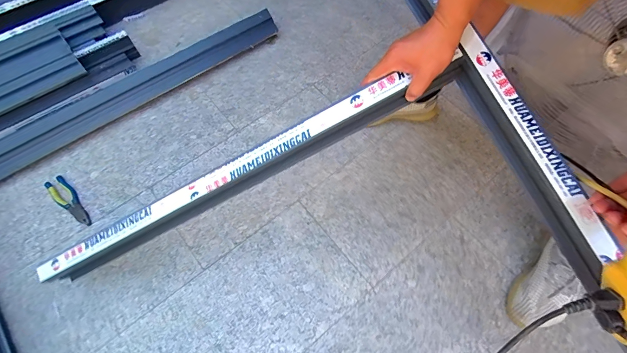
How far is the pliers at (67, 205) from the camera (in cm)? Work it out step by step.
Opposite edges: (48, 181), (90, 225)
Actual size parallel to the image plane ~ 16.8 cm
Size in pixels = sqrt((90 - 48)**2 + (225 - 181)**2) = 61 px
Focal length ~ 320 px
Depth = focal length * actual size / size in pixels = 320 * 16.8 / 61 = 88.1 cm
